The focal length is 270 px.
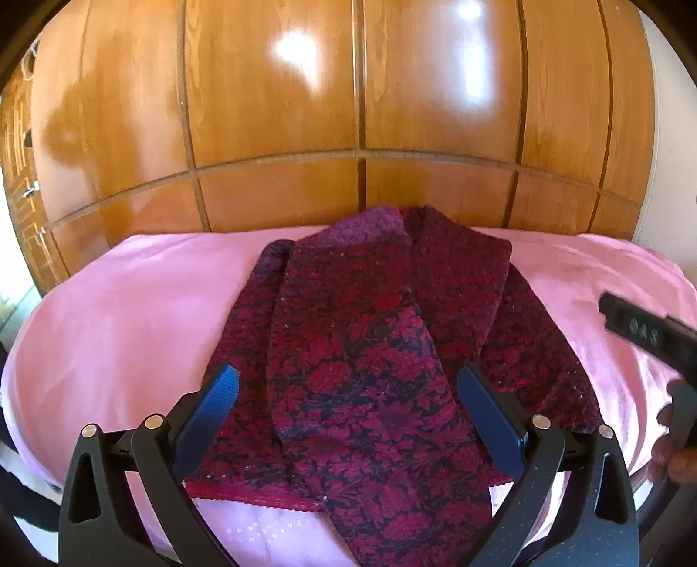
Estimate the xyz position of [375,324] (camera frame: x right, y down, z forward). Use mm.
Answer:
(15, 20, 156)

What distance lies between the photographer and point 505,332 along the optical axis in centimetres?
24.6

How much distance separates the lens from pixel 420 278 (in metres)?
0.320

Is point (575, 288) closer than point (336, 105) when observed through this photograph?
Yes

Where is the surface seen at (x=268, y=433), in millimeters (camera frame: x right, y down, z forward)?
(-61, 108, 176)

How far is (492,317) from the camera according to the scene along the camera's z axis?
250mm

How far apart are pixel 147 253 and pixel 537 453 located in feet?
2.220

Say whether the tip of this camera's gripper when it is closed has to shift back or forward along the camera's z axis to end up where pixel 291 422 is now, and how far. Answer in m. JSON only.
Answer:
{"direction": "forward", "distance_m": 0.026}

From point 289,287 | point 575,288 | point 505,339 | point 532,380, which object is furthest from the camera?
point 575,288

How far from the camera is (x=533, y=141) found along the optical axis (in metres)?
0.460

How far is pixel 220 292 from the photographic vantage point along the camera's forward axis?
1.137 ft

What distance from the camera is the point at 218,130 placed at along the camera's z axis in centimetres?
44.4

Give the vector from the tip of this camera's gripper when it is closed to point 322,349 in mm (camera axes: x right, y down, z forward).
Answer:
(-17, 3, 38)

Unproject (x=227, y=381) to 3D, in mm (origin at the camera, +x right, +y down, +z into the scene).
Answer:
(-48, 35, 92)

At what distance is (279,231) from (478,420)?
50.3 cm

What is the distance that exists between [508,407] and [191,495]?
0.208 metres

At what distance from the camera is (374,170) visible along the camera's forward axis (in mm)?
524

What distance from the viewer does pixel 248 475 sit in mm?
143

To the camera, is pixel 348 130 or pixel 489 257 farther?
pixel 348 130

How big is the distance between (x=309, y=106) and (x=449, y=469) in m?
0.579

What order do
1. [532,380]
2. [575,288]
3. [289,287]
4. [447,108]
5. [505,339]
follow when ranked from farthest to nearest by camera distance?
[447,108] > [575,288] > [289,287] > [505,339] > [532,380]

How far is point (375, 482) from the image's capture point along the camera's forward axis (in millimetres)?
125

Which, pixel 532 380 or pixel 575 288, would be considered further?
pixel 575 288

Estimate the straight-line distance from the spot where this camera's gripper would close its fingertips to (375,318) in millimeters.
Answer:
37

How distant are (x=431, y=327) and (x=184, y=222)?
61.6 centimetres

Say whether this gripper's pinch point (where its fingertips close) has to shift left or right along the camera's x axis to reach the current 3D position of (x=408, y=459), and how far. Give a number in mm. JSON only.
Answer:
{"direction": "right", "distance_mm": 33}

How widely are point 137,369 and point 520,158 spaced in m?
0.817
